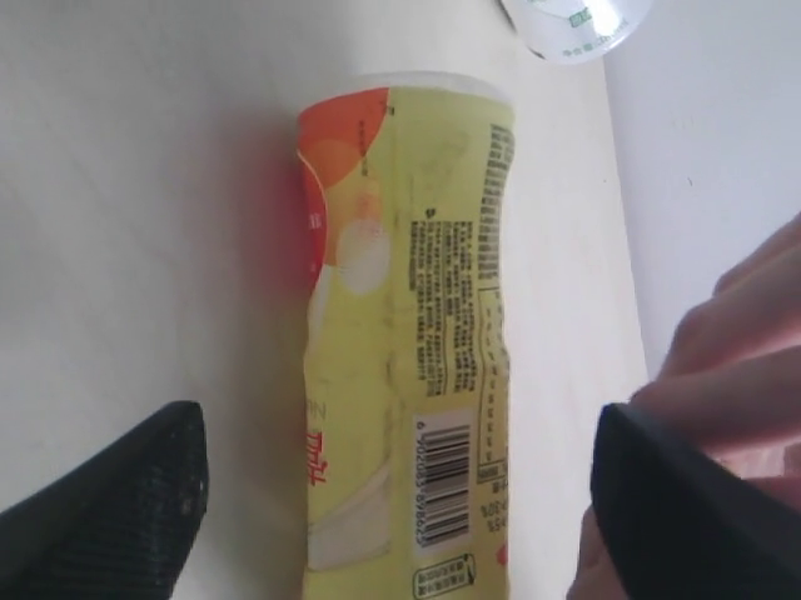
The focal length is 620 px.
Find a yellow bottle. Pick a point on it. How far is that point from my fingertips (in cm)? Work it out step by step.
Where the fingertips would meet: at (405, 448), depth: about 12.0 cm
Yellow bottle: at (408, 325), depth: about 16.0 cm
Ahead = object depth - fingertip depth = 16.0 - 12.0 = 4.0 cm
Right of the fingertips: about 0.1 cm
Down from the fingertips: about -2.1 cm
Distance = sqrt(ahead^2 + right^2 + down^2) = sqrt(4.0^2 + 0.1^2 + (-2.1)^2) = 4.5 cm
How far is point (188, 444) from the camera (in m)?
0.11
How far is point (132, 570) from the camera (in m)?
0.09
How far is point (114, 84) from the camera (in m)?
0.15
